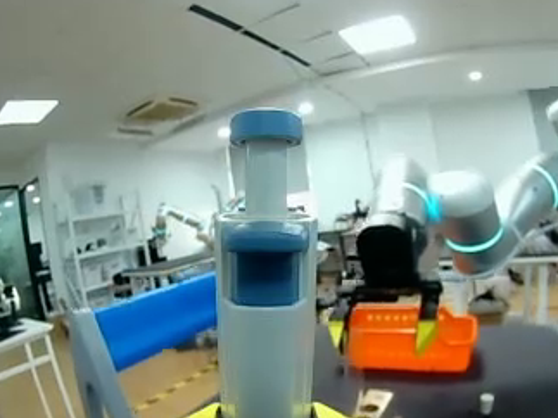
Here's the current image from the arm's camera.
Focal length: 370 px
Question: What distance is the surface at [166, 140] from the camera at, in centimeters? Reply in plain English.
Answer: From the lens, the surface at [166, 140] is about 535.5 centimeters away.

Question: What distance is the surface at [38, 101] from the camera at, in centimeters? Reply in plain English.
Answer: From the lens, the surface at [38, 101] is about 294.8 centimeters away.

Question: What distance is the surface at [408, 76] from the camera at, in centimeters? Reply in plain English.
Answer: From the lens, the surface at [408, 76] is about 401.9 centimeters away.

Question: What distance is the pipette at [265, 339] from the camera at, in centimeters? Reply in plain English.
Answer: From the lens, the pipette at [265, 339] is about 8.2 centimeters away.

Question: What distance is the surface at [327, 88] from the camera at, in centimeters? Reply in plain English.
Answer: From the lens, the surface at [327, 88] is about 427.5 centimeters away.

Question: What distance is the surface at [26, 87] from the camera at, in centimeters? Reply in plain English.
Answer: From the lens, the surface at [26, 87] is about 260.8 centimeters away.

